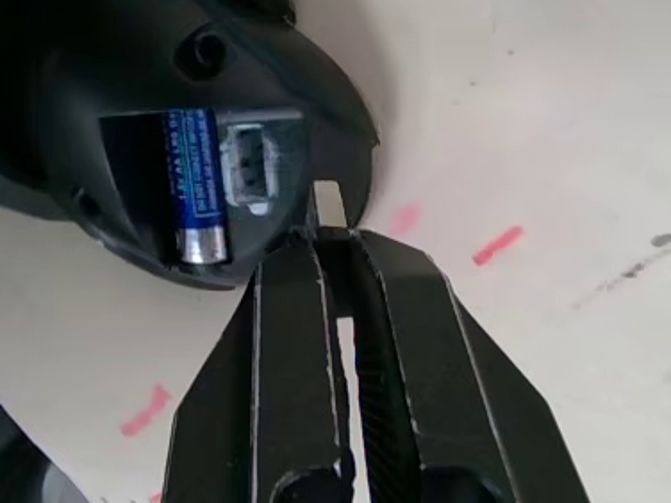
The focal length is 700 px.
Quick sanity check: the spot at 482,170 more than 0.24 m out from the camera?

no

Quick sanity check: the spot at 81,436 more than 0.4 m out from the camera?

no

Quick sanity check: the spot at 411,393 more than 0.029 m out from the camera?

yes

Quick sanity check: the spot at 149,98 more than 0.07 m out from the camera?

yes

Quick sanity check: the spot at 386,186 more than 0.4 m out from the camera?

no

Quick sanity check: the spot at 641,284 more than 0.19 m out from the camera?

no

